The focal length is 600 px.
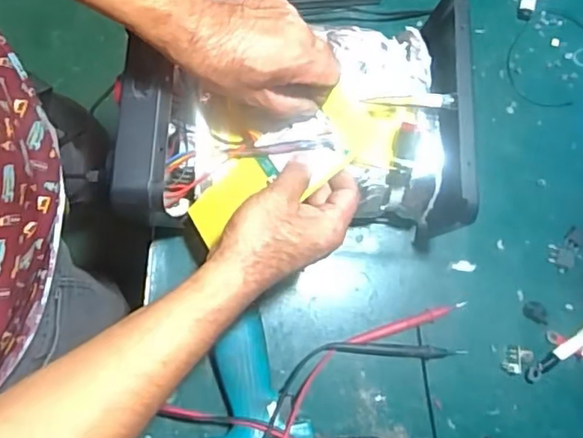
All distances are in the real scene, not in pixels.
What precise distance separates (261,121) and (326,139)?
8.3 cm

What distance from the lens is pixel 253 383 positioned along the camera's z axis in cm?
59.4

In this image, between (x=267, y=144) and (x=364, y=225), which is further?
(x=364, y=225)

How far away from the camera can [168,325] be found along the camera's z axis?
0.409 metres

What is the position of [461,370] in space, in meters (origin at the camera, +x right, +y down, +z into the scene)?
(0.171, 0.149, 0.641)

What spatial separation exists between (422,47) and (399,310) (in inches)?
10.73

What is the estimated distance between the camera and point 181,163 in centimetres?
55.1

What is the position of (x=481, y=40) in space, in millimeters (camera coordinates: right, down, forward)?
(226, -213, 699)

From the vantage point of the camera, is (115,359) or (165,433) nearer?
(115,359)

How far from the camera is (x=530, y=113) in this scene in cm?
69.2

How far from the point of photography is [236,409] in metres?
0.589

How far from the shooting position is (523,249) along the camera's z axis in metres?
0.667

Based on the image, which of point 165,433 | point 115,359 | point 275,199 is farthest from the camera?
point 165,433

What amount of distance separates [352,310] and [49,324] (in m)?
0.301

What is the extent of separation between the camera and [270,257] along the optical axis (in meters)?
0.442

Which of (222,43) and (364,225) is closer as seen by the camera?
(222,43)

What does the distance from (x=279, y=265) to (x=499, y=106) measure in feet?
1.267

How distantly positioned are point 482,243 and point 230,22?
15.20 inches

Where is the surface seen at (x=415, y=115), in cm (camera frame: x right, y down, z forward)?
(11.9, -10.1, 57.2)

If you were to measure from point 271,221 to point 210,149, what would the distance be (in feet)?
0.443

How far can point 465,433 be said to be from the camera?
64.0 centimetres

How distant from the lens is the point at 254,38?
1.406 ft

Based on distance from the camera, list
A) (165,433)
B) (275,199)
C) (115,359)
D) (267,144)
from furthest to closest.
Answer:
(165,433), (267,144), (275,199), (115,359)
